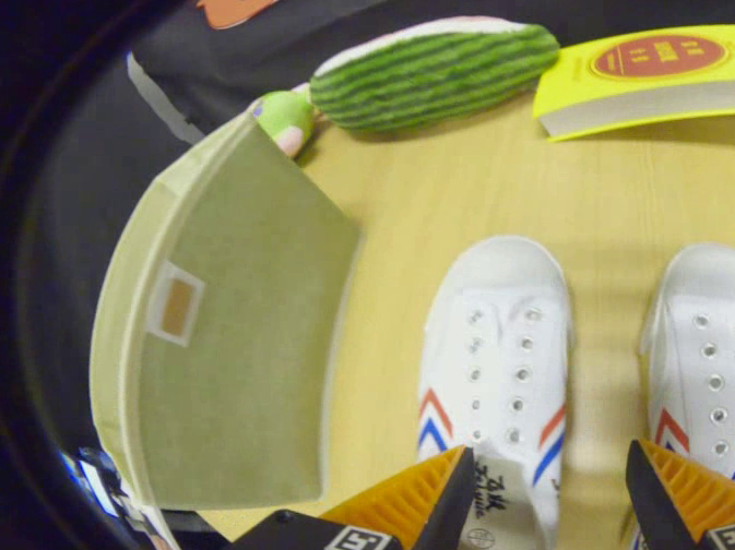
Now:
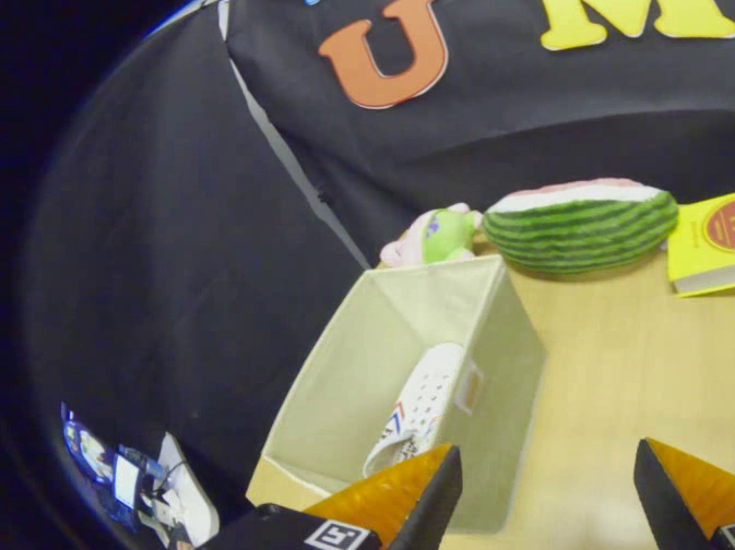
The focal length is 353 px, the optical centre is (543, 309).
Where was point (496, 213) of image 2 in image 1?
[316, 77]
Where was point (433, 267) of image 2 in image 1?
[206, 149]
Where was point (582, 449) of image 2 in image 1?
[401, 364]
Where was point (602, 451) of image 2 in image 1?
[426, 367]
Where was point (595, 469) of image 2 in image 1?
[419, 396]
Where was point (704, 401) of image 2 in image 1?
[580, 285]
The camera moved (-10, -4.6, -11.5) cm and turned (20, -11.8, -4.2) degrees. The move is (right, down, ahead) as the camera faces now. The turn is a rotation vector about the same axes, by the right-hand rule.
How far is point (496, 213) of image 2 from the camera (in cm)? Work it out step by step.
Same point in image 1: (316, 77)
Lens distortion: too large to triangulate
Depth by eye ≈ 48.3 cm
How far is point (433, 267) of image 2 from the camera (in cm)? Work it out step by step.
Same point in image 1: (206, 149)
Lens distortion: too large to triangulate
Depth by eye ≈ 33.9 cm
